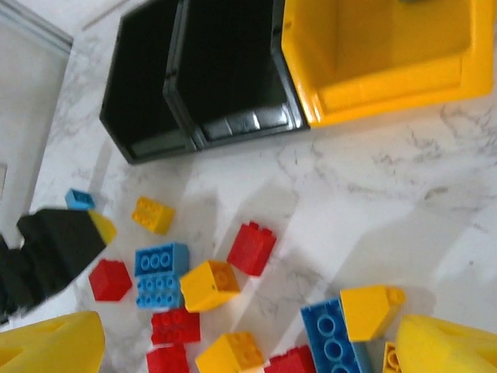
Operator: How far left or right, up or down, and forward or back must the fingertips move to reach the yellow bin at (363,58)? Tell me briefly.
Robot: Move 9.5 centimeters to the right, 6.8 centimeters up and 23.4 centimeters forward.
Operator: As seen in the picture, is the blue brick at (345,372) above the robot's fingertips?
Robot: No.
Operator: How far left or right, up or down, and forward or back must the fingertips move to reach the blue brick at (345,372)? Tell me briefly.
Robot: Move 6.3 centimeters to the right, 11.9 centimeters down and 8.0 centimeters forward.
